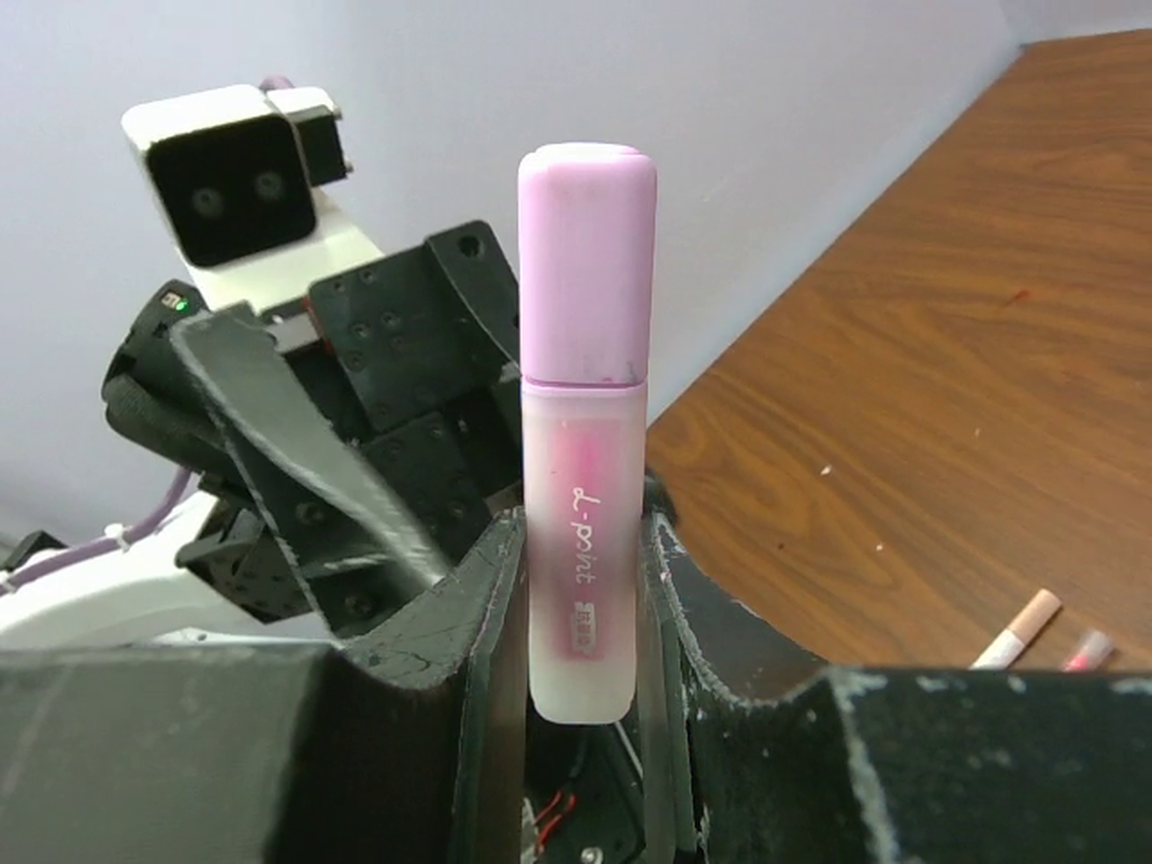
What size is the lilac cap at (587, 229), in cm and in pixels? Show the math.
True size ≈ 4.0 cm
Endpoints: (587, 144), (587, 384)
Apparent size = 384 - 144 = 240 px
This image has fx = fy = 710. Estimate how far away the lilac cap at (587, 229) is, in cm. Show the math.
Depth = focal length · true size / apparent size = 710 · 4.0 / 240 = 11.8 cm
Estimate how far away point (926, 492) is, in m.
0.476
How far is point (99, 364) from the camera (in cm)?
58.8
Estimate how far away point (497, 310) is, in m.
0.215
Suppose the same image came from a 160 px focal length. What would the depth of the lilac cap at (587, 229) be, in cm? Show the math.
Depth = focal length · true size / apparent size = 160 · 4.0 / 240 = 2.7 cm
